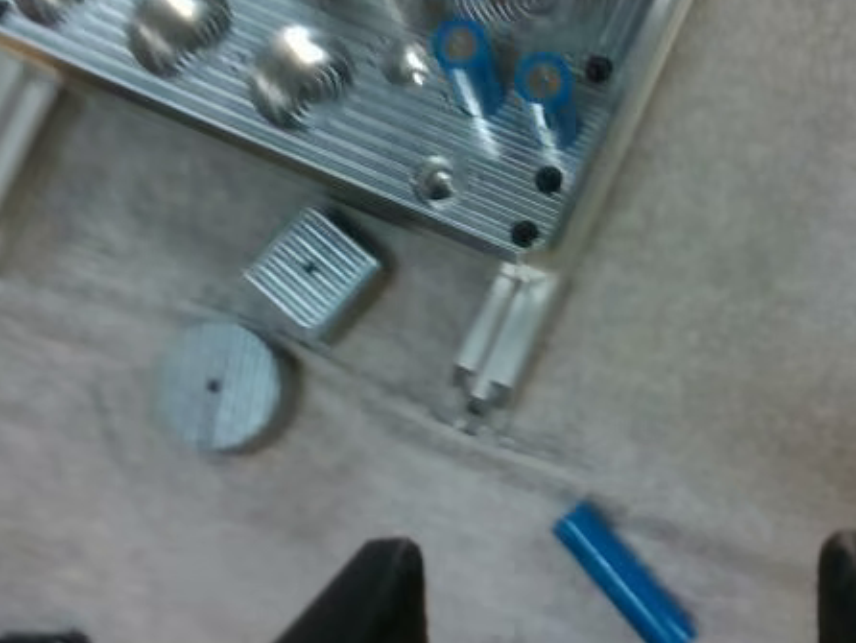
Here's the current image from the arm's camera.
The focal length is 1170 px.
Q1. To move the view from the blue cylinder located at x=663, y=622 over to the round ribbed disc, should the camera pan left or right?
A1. left

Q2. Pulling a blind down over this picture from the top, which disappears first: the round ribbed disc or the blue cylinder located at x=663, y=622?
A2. the round ribbed disc

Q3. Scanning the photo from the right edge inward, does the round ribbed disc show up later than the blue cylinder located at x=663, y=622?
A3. yes

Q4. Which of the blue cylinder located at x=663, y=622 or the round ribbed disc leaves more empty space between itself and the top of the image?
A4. the blue cylinder

